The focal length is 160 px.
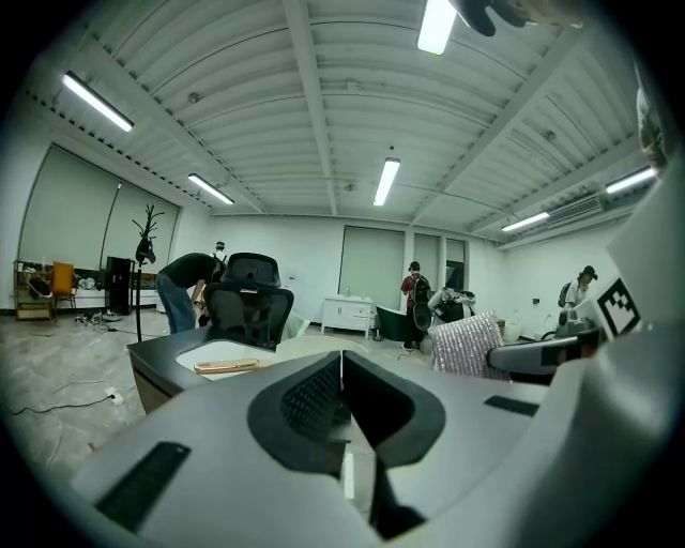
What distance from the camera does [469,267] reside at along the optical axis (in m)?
3.700

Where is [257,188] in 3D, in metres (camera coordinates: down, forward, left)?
(-1.787, 2.968, 1.776)

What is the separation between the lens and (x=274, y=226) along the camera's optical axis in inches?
153.46

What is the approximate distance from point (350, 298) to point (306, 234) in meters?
1.888

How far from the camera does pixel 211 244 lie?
3820 mm

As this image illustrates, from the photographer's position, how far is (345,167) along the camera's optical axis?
89.32 inches

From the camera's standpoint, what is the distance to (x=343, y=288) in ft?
12.715

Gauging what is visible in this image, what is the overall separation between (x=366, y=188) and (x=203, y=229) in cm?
448.5

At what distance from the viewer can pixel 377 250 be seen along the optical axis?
155.10 inches

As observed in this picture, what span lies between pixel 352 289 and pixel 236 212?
3.722 meters

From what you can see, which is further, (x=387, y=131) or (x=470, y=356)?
(x=387, y=131)

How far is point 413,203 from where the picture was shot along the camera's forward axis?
10.192ft

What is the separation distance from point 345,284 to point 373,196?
6.847 feet

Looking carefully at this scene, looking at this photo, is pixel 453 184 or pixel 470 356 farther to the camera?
pixel 453 184

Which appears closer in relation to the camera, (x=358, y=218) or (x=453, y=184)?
(x=453, y=184)

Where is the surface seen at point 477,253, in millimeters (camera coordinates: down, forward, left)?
(-556, 3715, -3851)

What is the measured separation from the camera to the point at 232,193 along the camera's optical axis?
120.93 inches
